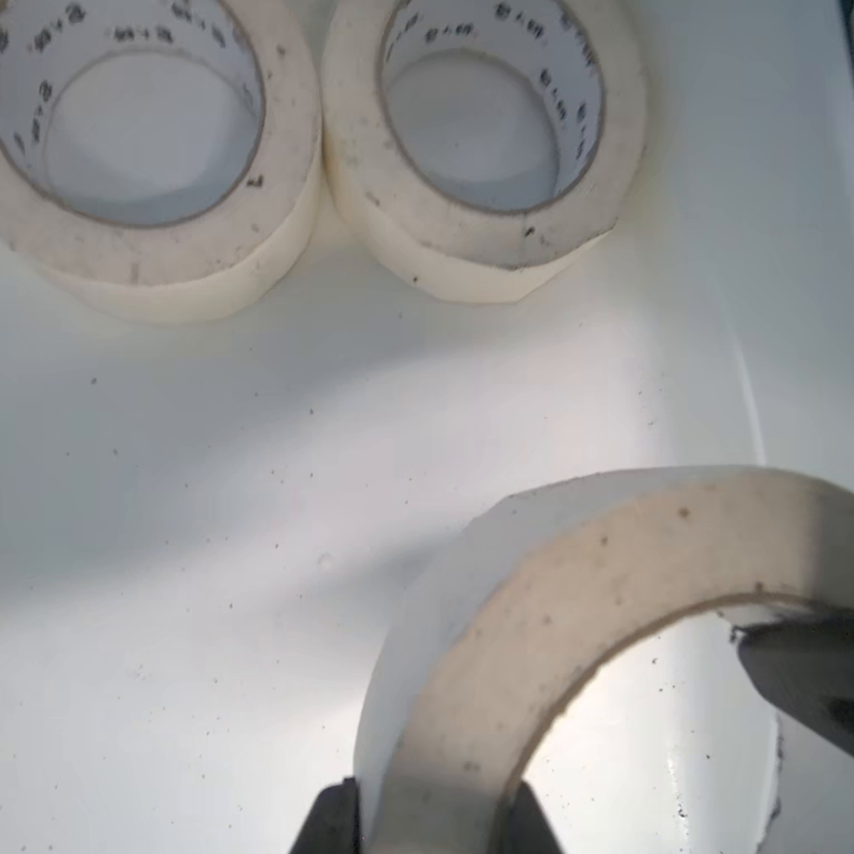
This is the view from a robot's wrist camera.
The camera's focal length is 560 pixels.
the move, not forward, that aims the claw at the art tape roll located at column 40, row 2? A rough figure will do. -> To face the art tape roll located at column 40, row 2 head-on, the hand should translate 123 millimetres left and 126 millimetres up.
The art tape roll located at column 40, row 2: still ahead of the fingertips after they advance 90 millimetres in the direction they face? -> Yes.
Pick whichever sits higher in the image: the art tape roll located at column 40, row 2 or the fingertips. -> In the image, the art tape roll located at column 40, row 2 appears higher than the fingertips.
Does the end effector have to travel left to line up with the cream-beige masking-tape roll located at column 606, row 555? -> No.
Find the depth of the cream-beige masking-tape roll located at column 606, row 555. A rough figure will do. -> Measured from the camera, the cream-beige masking-tape roll located at column 606, row 555 is 73 millimetres away.
